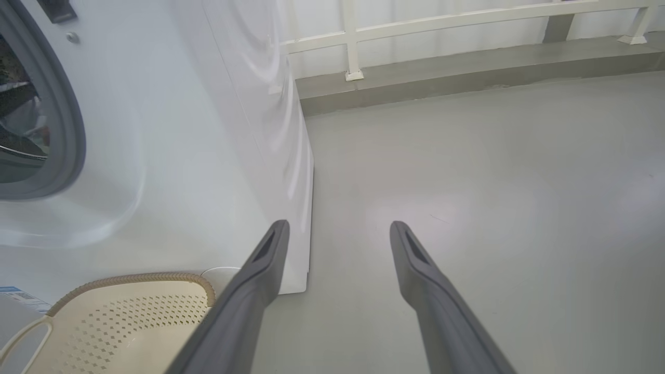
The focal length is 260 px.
- From this vantage point, how far off is the spot at <317, 235>?
- 0.594 meters
- What's the z-distance of the washer at <182, 130> from the camera?
- 0.239 meters
- What depth would a depth sensor at the camera report for the spot at <487, 290>?
- 0.438 meters
- Q: distance between the washer at <182, 130> and the spot at <96, 161>?
- 0.135 meters
- Can you tell how far the spot at <213, 27> is from the camera?
- 0.229 meters
